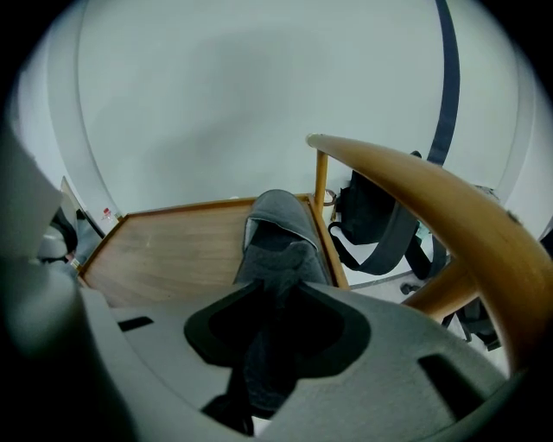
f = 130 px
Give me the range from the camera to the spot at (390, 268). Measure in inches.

10.4in.

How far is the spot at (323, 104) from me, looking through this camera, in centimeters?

32.6cm.

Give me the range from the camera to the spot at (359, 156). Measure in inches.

3.8in.

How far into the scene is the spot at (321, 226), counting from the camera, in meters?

0.206m.

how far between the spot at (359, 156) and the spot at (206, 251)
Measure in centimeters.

24.4cm.

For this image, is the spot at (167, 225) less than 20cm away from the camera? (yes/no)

No.

